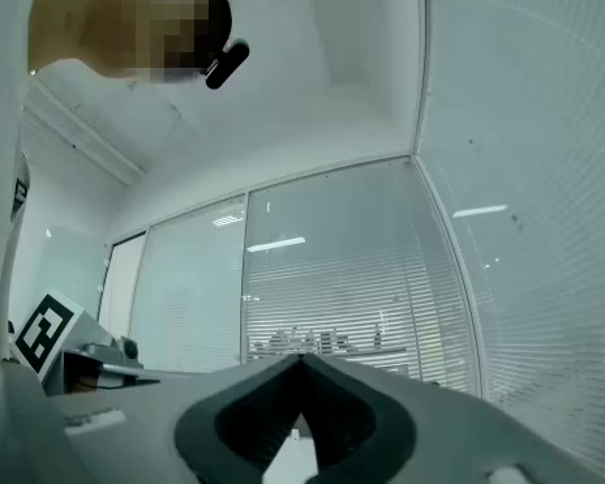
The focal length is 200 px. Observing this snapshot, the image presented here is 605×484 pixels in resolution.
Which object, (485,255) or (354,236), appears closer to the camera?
(485,255)

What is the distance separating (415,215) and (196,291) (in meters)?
1.522

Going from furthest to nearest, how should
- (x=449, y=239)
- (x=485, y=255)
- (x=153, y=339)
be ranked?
(x=153, y=339), (x=449, y=239), (x=485, y=255)

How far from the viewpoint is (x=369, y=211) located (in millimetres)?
1160

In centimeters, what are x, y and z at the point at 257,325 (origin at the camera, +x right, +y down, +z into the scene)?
(-25.7, 47.5, 105.3)

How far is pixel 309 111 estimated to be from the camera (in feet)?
5.952

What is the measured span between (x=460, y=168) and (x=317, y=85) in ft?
6.828

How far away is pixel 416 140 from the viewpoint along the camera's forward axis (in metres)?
1.093

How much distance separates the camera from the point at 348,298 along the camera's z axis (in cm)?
98.5

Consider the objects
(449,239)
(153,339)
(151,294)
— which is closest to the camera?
(449,239)

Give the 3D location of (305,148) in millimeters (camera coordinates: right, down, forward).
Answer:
(27, -777, 1560)

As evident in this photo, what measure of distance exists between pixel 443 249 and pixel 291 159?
1257 millimetres

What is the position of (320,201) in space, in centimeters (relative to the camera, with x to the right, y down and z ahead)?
(11.6, -26.8, 129.6)

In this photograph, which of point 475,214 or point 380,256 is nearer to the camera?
point 475,214

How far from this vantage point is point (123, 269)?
5.627 ft

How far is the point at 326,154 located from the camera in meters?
1.464

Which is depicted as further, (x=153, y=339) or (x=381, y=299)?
(x=153, y=339)

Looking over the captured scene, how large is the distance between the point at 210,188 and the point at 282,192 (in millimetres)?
757

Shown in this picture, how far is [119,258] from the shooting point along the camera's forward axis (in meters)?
1.832

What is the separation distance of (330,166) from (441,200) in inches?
30.20

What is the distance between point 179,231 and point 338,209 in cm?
140.0

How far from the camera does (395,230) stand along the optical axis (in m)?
1.063

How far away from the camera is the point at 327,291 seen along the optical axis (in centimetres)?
103.0
